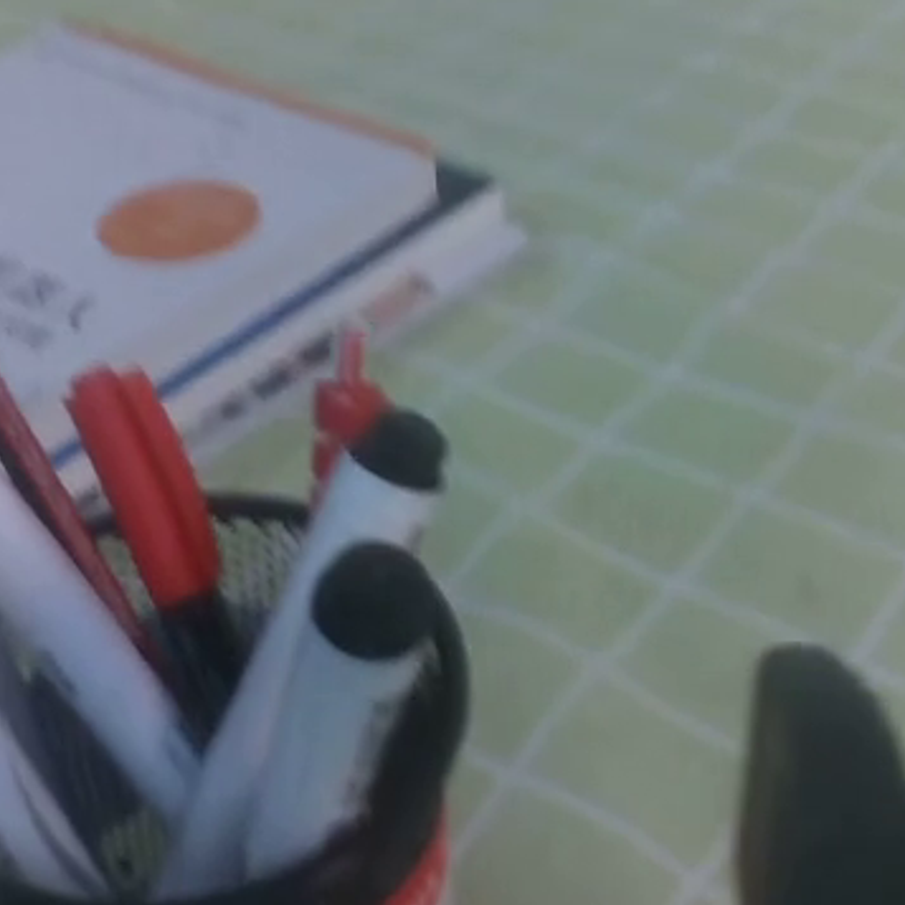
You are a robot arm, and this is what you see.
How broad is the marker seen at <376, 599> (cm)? 1.4 cm.
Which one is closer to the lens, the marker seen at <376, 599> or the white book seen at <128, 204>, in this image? The marker.
